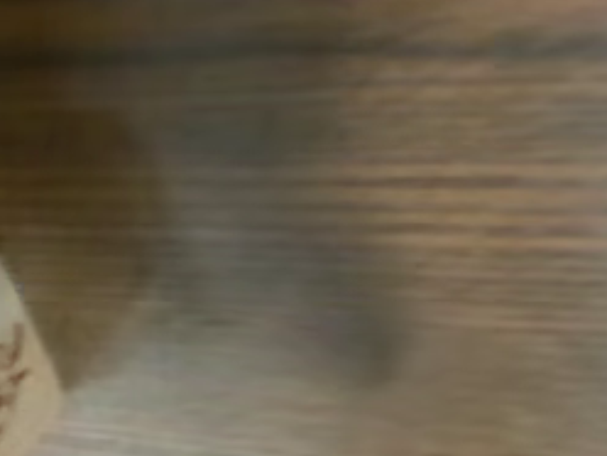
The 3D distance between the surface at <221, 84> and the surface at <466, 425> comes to 6 cm.
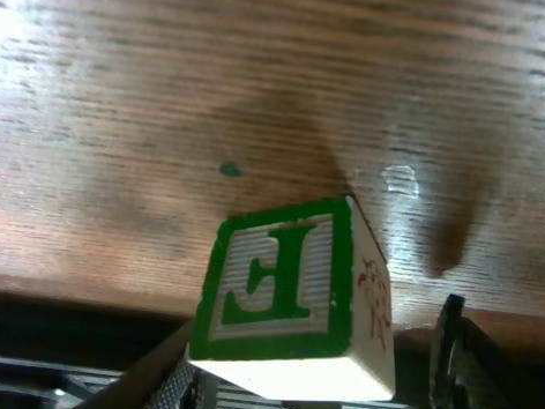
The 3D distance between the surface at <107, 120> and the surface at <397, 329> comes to 10 cm.
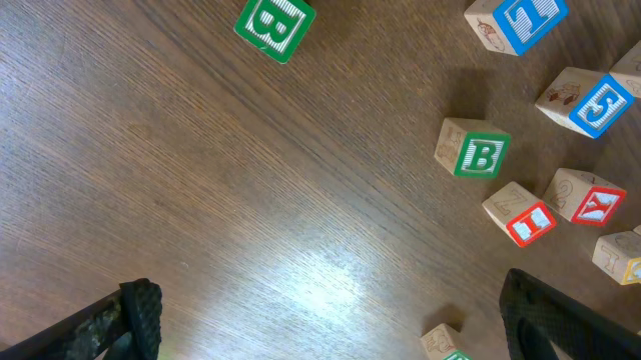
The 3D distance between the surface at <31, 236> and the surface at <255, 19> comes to 23 cm.
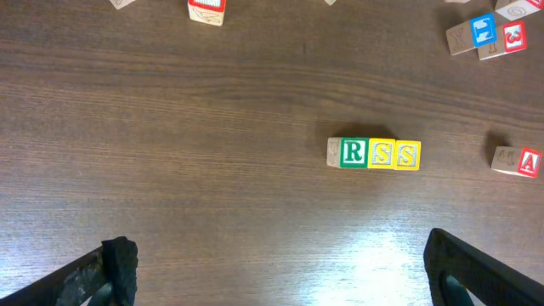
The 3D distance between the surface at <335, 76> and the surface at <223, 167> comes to 15 cm.
